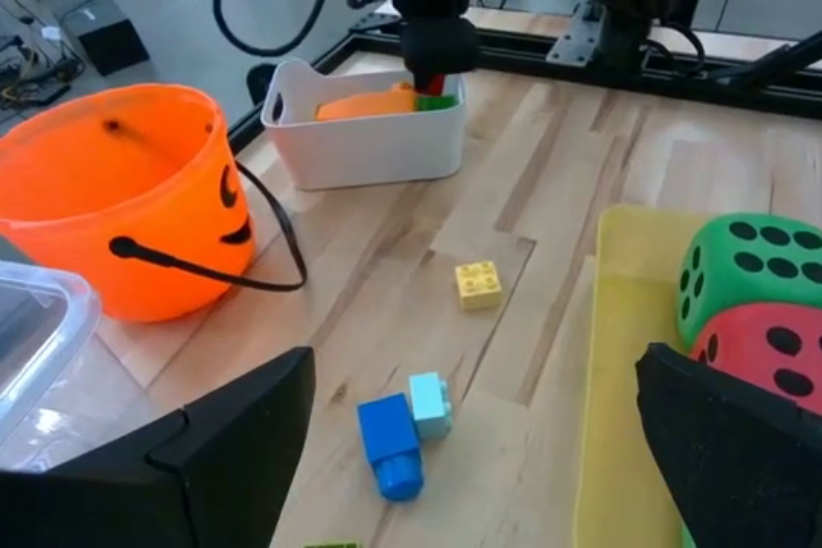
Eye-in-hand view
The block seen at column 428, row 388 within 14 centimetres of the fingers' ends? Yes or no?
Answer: No.
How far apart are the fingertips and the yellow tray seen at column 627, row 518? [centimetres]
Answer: My estimate: 24.2 centimetres.
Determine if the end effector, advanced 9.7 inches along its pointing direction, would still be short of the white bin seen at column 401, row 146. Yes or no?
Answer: Yes.
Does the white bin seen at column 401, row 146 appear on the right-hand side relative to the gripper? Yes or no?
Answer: No.
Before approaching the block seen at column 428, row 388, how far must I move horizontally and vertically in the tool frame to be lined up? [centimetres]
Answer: It's 1.0 centimetres left and 12.1 centimetres down in the gripper's frame.
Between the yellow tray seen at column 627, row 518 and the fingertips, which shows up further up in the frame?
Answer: The fingertips are further up in the frame.
